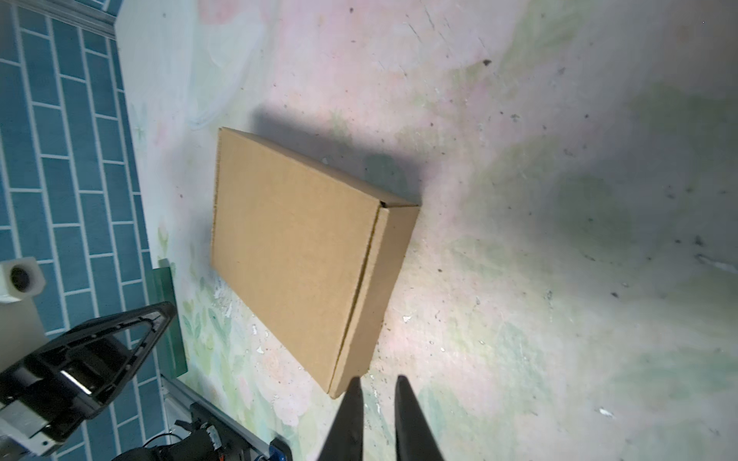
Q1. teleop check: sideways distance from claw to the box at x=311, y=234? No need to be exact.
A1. Left by 4cm.

